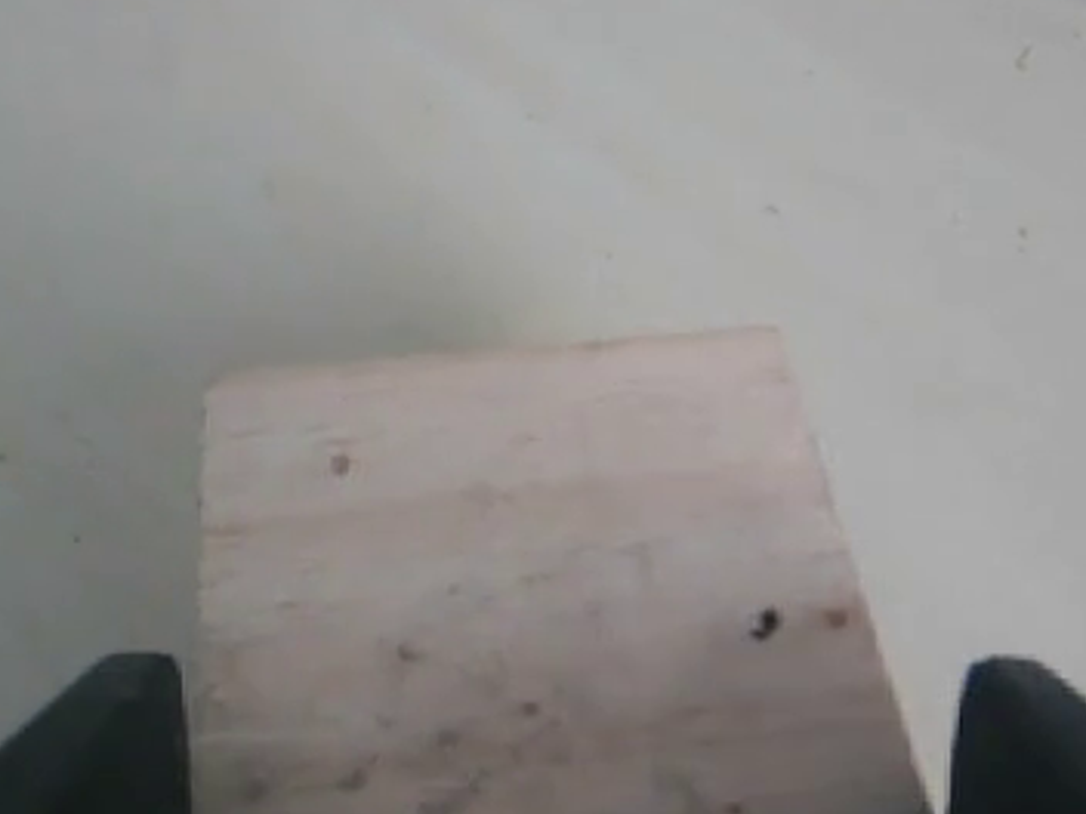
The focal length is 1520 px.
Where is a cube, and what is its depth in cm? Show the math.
Pixel: (541, 719)
Endpoints: (194, 771), (898, 715)
Apparent span = sqrt((898 - 194)^2 + (771 - 715)^2) = 706 px
Physical span ≈ 5.8 cm
Distance from the camera = focal length * physical span / apparent span = 1520 * 5.8 / 706 = 12.5 cm
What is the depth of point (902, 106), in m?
0.272
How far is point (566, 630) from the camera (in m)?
0.132
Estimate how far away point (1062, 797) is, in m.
0.103
